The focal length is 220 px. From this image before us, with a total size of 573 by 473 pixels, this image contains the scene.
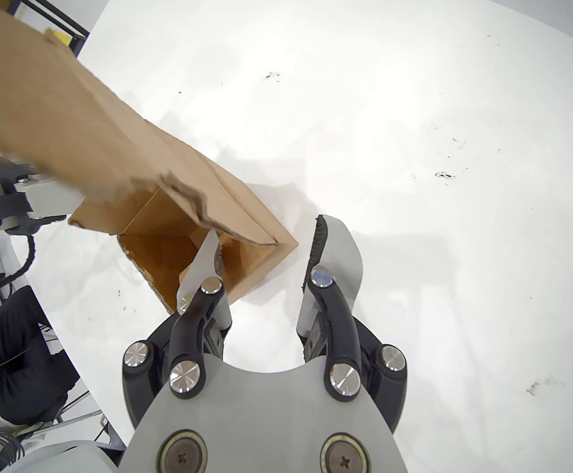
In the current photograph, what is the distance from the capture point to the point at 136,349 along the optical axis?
2.79 inches

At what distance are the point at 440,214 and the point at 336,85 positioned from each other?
136mm

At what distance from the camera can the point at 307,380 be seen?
0.06 meters

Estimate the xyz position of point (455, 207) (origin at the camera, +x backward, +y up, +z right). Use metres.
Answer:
(-0.144, 0.017, 0.130)

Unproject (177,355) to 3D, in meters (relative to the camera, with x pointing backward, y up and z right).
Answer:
(-0.063, -0.036, -0.028)

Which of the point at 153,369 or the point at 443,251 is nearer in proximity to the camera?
the point at 153,369

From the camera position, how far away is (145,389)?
0.208 feet

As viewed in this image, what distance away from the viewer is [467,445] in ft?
0.42

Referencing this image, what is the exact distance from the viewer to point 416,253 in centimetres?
15.2

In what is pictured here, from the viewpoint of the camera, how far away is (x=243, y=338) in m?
0.20

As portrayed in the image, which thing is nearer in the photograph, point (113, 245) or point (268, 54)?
point (268, 54)

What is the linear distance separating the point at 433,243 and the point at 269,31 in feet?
0.82

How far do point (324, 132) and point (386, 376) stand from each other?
0.18 meters

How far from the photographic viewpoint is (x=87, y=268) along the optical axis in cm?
29.3

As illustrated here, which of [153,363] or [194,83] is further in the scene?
[194,83]

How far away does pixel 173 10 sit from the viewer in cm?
26.2

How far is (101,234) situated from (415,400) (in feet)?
1.24

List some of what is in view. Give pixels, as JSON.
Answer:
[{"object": "corner wall", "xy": [251, 215]}]
